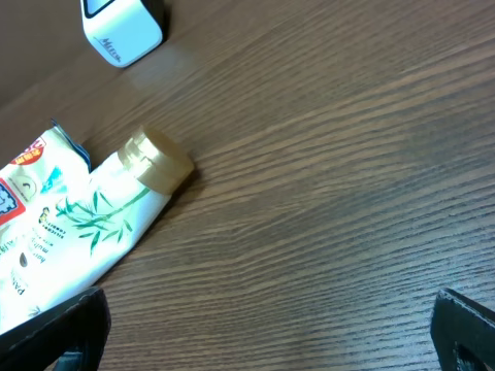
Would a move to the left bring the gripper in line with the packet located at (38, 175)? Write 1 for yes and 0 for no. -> 1
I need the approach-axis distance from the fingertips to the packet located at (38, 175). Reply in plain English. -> For the fingertips to be even with the packet located at (38, 175), the arm must advance 222 millimeters.
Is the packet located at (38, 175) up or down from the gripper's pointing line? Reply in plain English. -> For pointing at the packet located at (38, 175), the required vertical shift in the tool frame is down.
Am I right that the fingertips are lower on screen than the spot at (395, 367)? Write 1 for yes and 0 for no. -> 0.
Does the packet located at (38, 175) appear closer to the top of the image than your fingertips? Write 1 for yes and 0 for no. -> 1.
